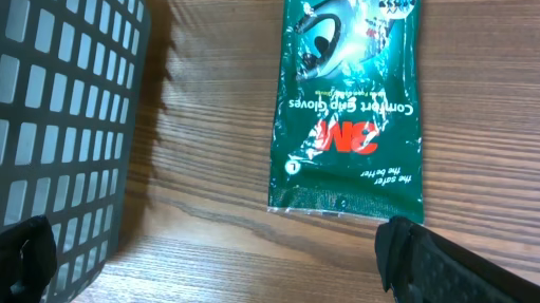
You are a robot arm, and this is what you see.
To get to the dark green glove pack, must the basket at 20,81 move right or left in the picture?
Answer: Right.
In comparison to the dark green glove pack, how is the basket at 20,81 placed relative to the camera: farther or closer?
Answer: Closer.
